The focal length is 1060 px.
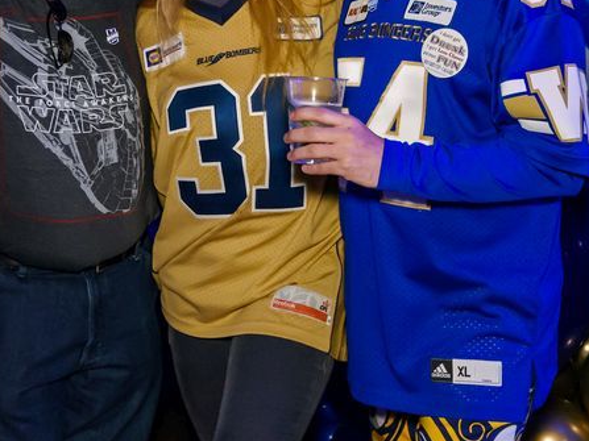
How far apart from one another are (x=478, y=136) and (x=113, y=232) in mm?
805

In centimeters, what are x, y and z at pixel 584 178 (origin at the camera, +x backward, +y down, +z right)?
(-196, -8, 53)

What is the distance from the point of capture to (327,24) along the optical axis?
2.22m

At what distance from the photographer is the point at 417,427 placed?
203cm

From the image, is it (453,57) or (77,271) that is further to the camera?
(77,271)

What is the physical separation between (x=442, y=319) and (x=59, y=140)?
870 mm

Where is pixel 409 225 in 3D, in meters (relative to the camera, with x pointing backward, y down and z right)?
(-1.97, 0.01, 0.21)

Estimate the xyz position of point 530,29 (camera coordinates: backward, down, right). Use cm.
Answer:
(-185, -34, 41)

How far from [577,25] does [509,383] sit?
65 cm

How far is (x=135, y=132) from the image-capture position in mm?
2290

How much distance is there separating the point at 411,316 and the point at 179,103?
2.22ft

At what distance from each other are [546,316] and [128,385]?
96 centimetres

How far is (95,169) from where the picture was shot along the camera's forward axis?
223 centimetres

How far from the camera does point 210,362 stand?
86.5 inches

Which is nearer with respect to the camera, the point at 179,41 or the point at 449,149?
the point at 449,149

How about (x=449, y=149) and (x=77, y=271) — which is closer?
(x=449, y=149)

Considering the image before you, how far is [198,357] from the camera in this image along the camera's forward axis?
2.21 m

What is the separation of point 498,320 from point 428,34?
1.74ft

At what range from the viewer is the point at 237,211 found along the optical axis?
2.17 meters

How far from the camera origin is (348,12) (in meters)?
2.11

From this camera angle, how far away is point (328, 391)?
11.3 ft
